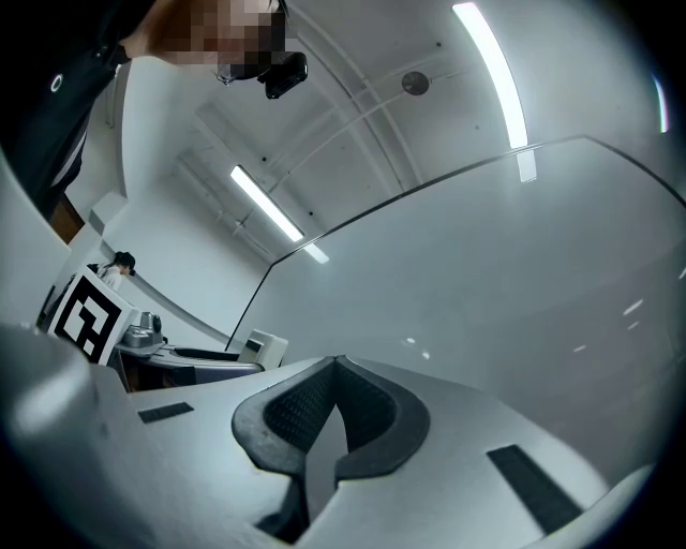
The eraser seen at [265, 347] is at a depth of 13.6 cm.
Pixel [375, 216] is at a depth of 40.4 cm.
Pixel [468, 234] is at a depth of 19.1 cm.
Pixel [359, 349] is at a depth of 19.3 cm.
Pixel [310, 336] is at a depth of 26.6 cm.
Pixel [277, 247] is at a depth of 305.0 cm.
